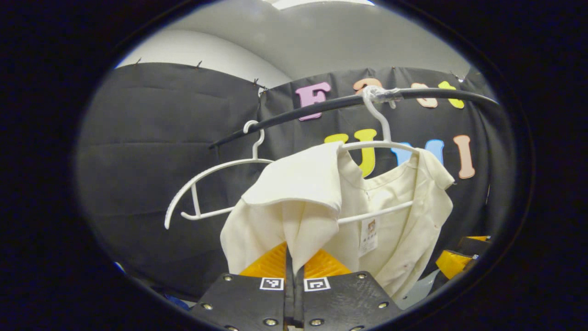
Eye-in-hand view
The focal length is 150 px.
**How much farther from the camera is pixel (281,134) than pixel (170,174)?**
0.51 m.

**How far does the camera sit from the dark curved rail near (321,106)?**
0.23 m.

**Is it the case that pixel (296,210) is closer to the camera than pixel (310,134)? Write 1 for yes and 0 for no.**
1

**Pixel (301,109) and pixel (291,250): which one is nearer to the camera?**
Pixel (291,250).

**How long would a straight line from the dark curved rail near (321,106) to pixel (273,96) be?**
1.23 m.

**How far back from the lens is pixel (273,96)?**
1.24 m.

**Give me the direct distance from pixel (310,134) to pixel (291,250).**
0.99 m.

